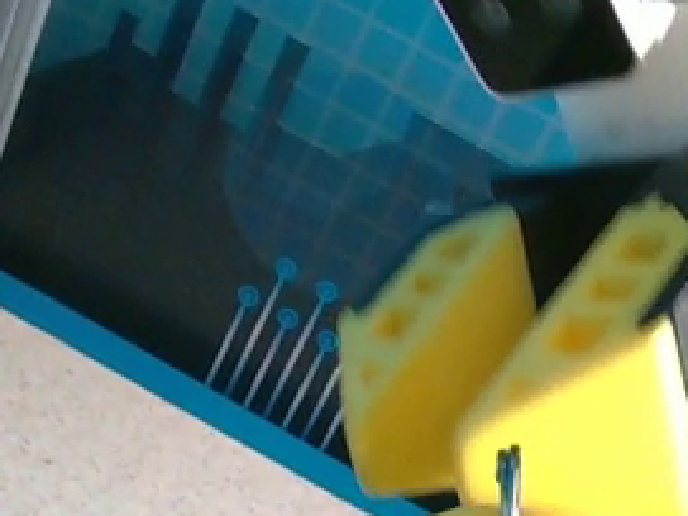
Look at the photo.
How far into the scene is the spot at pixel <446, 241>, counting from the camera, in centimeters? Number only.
21
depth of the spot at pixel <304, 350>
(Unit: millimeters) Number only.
818
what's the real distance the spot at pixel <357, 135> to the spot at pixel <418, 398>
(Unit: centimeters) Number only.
56
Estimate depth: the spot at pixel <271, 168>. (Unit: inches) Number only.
30
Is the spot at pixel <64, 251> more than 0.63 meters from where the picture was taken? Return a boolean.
true
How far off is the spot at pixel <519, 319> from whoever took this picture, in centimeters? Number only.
20
